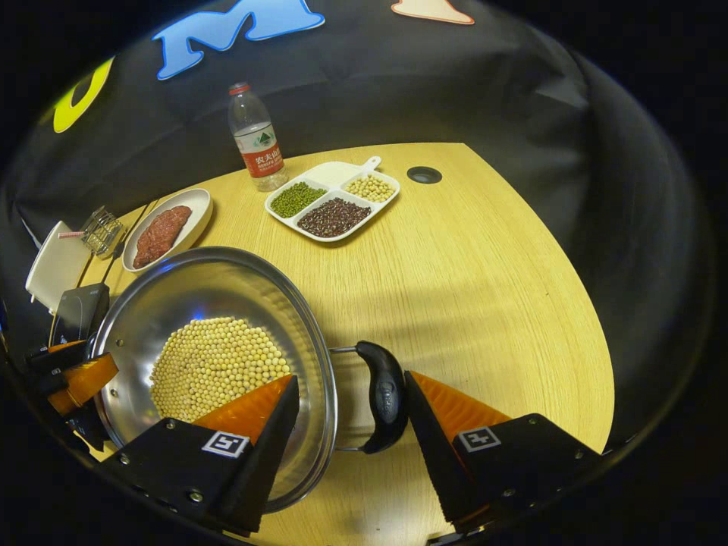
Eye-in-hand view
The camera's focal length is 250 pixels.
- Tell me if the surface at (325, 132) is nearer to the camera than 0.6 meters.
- yes
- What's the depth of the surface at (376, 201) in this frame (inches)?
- 11.5 inches
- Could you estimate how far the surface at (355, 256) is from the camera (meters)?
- 0.261 meters
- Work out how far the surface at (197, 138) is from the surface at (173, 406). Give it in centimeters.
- 54.4 centimeters
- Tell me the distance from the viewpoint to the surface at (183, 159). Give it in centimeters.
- 37.8 centimeters
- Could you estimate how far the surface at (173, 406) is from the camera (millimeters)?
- 160 millimeters
